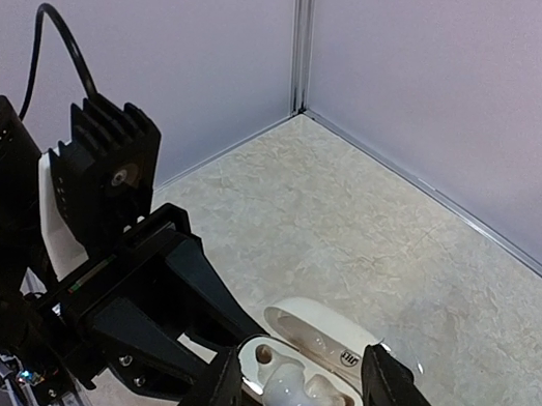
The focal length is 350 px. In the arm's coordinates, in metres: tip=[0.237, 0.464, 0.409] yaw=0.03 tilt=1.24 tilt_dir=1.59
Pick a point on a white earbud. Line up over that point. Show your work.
White earbud: pixel (289, 397)
Spot straight below the gripper: (298, 381)
Error right in the image ≈ -0.003 m
Error up in the image ≈ -0.006 m
Image right, in the arm's axes = (cos(yaw), sin(yaw)) = (cos(0.03), sin(0.03)) = (1.000, 0.030)
Image up, in the arm's axes = (-sin(yaw), cos(yaw)) = (-0.030, 1.000)
Move = error right × image right + error up × image up = -0.003 × (1.000, 0.030) + (-0.006) × (-0.030, 1.000) = (-0.003, -0.006) m
New position = tip + move = (0.237, 0.464) + (-0.003, -0.006) = (0.234, 0.458) m
Distance to move = √((-0.003)² + (-0.006)²) = 0.007 m
Lined up before moving (within 0.02 m)? 0.007 < 0.02, so yes
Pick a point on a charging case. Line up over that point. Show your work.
Charging case: pixel (312, 335)
Spot straight below the gripper: (298, 381)
Error right in the image ≈ 0.006 m
Error up in the image ≈ 0.017 m
Image right, in the arm's axes = (cos(yaw), sin(yaw)) = (cos(0.03), sin(0.03)) = (1.000, 0.030)
Image up, in the arm's axes = (-sin(yaw), cos(yaw)) = (-0.030, 1.000)
Move = error right × image right + error up × image up = 0.006 × (1.000, 0.030) + 0.017 × (-0.030, 1.000) = (0.005, 0.017) m
New position = tip + move = (0.237, 0.464) + (0.005, 0.017) = (0.242, 0.481) m
Distance to move = √(0.005² + 0.017²) = 0.018 m
Lined up before moving (within 0.02 m)? 0.018 < 0.02, so yes
